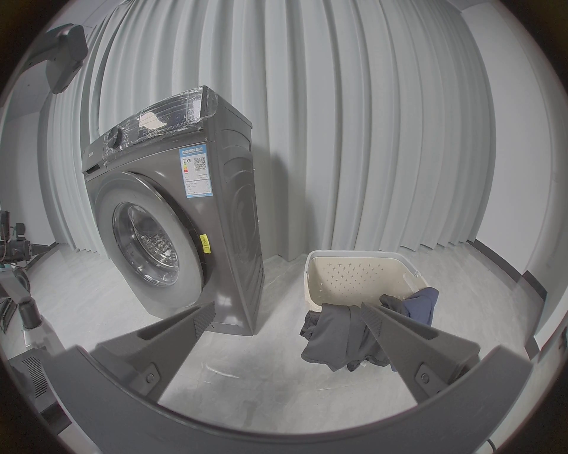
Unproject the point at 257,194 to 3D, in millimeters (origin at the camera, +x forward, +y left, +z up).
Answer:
(855, 154, 182)

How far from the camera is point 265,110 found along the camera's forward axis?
0.71m

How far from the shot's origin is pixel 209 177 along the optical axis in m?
0.29

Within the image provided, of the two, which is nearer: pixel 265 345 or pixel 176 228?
pixel 176 228

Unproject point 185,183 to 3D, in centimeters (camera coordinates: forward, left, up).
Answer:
(29.7, 21.8, 9.5)

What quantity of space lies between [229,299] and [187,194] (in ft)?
1.11

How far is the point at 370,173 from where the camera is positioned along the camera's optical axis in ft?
2.79

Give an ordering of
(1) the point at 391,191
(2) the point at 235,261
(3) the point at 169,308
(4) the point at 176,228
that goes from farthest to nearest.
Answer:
(1) the point at 391,191, (3) the point at 169,308, (2) the point at 235,261, (4) the point at 176,228

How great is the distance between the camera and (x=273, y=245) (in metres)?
1.06

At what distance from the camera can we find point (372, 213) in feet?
3.04

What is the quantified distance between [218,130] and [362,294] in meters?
0.77

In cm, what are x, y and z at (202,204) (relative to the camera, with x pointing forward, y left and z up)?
(31.8, 18.3, 5.0)

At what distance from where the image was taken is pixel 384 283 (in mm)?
548

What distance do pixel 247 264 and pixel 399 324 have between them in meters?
0.51

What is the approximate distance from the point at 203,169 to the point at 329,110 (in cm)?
72.0

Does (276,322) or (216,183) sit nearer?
(216,183)

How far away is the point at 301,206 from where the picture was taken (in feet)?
3.06

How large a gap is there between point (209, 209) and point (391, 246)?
1200 mm

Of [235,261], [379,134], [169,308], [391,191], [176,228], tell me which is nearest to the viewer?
[176,228]

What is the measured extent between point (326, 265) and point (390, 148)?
771mm

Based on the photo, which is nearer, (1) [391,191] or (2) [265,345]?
(2) [265,345]

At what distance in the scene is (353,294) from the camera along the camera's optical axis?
0.61 metres

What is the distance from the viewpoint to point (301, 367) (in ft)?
1.46
